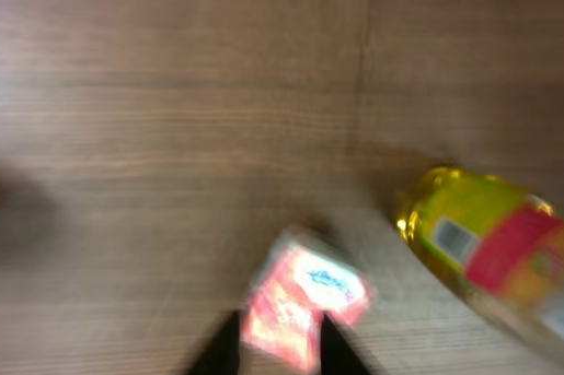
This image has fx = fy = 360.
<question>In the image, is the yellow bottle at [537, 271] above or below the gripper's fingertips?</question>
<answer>above</answer>
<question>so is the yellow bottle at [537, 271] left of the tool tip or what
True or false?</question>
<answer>false</answer>
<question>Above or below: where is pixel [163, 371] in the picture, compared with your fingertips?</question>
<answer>below</answer>
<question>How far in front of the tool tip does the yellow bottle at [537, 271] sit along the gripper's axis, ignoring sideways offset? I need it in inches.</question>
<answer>1.7 in</answer>
